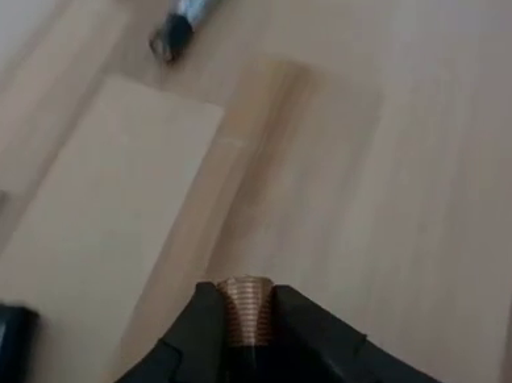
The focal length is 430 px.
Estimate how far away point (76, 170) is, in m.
0.132
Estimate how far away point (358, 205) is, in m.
0.124
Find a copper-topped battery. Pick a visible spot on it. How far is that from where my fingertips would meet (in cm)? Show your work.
Where the fingertips would meet: pixel (247, 304), depth ≈ 11.0 cm
Copper-topped battery: pixel (248, 290), depth ≈ 9.7 cm
Ahead = object depth - fingertip depth = 9.7 - 11.0 = -1.3 cm
Right of the fingertips ≈ -0.1 cm
Down from the fingertips ≈ -0.5 cm
Total distance = sqrt(ahead^2 + right^2 + down^2) = sqrt((-1.3)^2 + (-0.1)^2 + (-0.5)^2) = 1.4 cm
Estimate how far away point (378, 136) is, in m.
0.132
